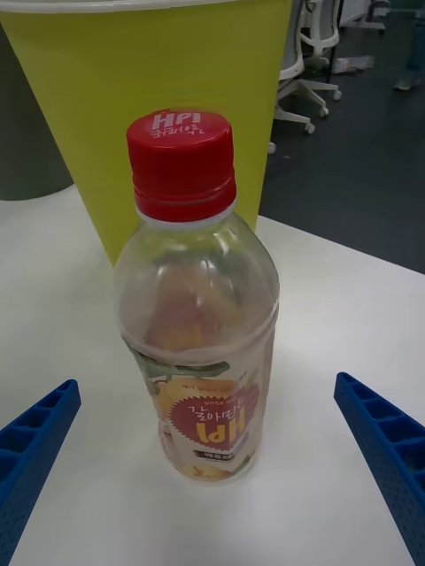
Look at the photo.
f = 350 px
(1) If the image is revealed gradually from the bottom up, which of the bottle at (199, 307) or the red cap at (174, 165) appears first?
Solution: the bottle
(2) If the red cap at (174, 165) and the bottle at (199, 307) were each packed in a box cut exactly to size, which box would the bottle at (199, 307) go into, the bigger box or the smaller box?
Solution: the bigger box
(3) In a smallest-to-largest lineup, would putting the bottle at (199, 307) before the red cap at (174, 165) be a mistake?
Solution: yes
